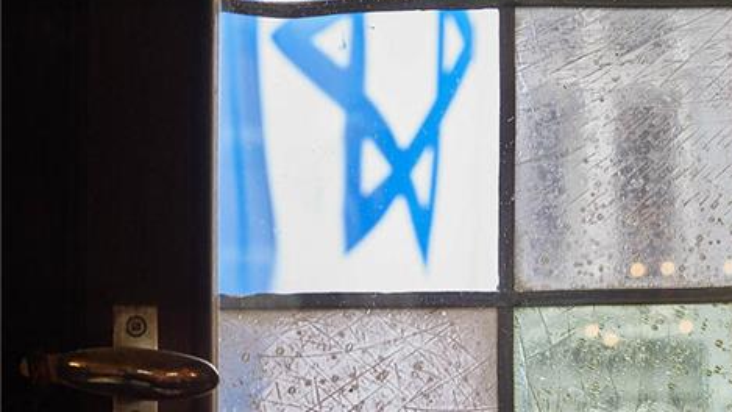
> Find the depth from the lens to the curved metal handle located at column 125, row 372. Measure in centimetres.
Estimated at 83.3cm.
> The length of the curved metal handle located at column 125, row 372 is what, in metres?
close to 0.115m
